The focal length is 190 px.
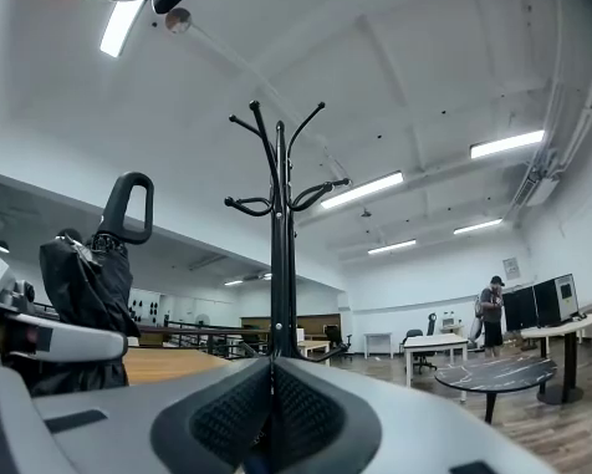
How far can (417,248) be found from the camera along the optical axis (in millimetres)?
5820

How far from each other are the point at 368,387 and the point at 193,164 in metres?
3.411

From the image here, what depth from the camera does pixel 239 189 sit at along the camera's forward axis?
341.9cm

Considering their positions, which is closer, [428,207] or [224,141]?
[224,141]

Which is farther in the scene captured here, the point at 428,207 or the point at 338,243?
the point at 338,243

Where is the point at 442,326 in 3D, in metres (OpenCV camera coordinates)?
(4.443, 2.489, 4.559)

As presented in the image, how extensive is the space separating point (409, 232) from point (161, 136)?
6463mm

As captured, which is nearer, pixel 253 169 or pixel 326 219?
pixel 253 169

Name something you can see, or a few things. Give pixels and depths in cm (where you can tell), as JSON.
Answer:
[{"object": "umbrella", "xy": [90, 276]}, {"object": "rack", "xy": [276, 253], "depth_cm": 40.6}]

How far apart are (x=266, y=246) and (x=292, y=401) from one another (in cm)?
358.0

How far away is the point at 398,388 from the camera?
5.9cm

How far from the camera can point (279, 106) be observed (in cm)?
241.2

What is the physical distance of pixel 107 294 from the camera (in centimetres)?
11.3

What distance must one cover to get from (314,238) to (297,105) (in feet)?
11.806

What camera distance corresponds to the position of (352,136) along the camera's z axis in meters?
2.879

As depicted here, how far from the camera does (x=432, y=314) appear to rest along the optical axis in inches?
144.82

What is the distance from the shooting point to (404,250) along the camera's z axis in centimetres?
599.3

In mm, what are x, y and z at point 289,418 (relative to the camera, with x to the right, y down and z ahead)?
(-1, 95, 73)
